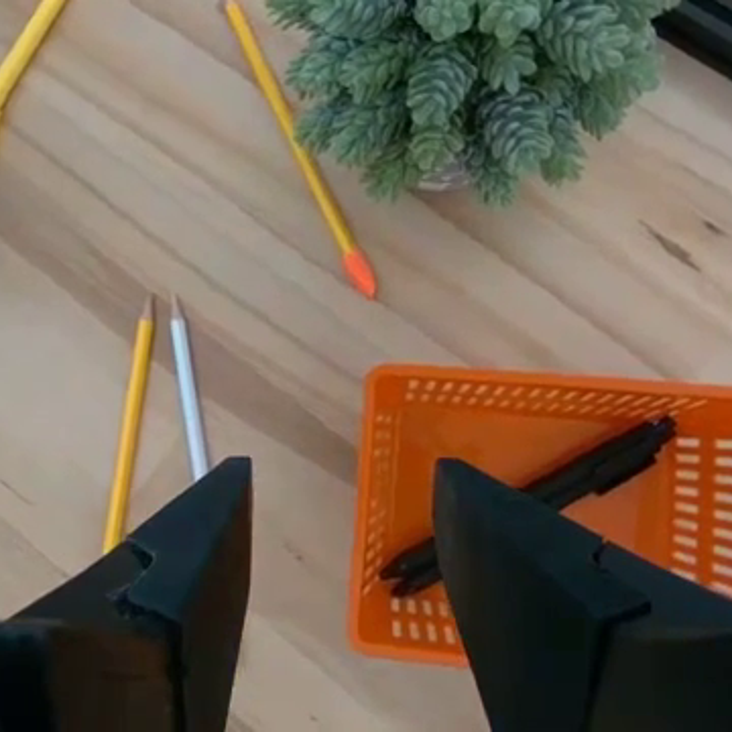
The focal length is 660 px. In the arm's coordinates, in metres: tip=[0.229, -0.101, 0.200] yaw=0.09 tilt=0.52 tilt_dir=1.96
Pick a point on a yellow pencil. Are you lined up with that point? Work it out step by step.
Yellow pencil: pixel (127, 423)
Spot straight below the gripper: (379, 468)
Offset right in the picture ≈ -0.126 m
Offset up in the picture ≈ 0.020 m
Picture right, in the arm's axes = (cos(yaw), sin(yaw)) = (cos(0.09), sin(0.09)) = (0.996, 0.090)
Picture up, in the arm's axes = (-sin(yaw), cos(yaw)) = (-0.090, 0.996)
Move = offset right × picture right + offset up × picture up = -0.126 × (0.996, 0.090) + 0.020 × (-0.090, 0.996) = (-0.127, 0.009) m
New position = tip + move = (0.229, -0.101) + (-0.127, 0.009) = (0.102, -0.092) m
Length of the move = √((-0.127)² + 0.009²) = 0.127 m
Lined up (within 0.02 m)? 0.127 ≥ 0.02, so no
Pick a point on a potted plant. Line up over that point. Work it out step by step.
Potted plant: pixel (468, 76)
Spot straight below the gripper: (379, 468)
Offset right in the picture ≈ 0.033 m
Offset up in the picture ≈ 0.128 m
Picture right, in the arm's axes = (cos(yaw), sin(yaw)) = (cos(0.09), sin(0.09)) = (0.996, 0.090)
Picture up, in the arm's axes = (-sin(yaw), cos(yaw)) = (-0.090, 0.996)
Move = offset right × picture right + offset up × picture up = 0.033 × (0.996, 0.090) + 0.128 × (-0.090, 0.996) = (0.021, 0.130) m
New position = tip + move = (0.229, -0.101) + (0.021, 0.130) = (0.250, 0.029) m
Length of the move = √(0.021² + 0.130²) = 0.132 m
Lined up before moving (within 0.02 m)? 0.132 ≥ 0.02, so no
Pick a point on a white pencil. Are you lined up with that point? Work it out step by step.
White pencil: pixel (186, 391)
Spot straight below the gripper: (379, 468)
Offset right in the picture ≈ -0.095 m
Offset up in the picture ≈ 0.037 m
Picture right, in the arm's axes = (cos(yaw), sin(yaw)) = (cos(0.09), sin(0.09)) = (0.996, 0.090)
Picture up, in the arm's axes = (-sin(yaw), cos(yaw)) = (-0.090, 0.996)
Move = offset right × picture right + offset up × picture up = -0.095 × (0.996, 0.090) + 0.037 × (-0.090, 0.996) = (-0.098, 0.028) m
New position = tip + move = (0.229, -0.101) + (-0.098, 0.028) = (0.131, -0.073) m
Length of the move = √((-0.098)² + 0.028²) = 0.102 m
Lined up (within 0.02 m)? 0.102 ≥ 0.02, so no
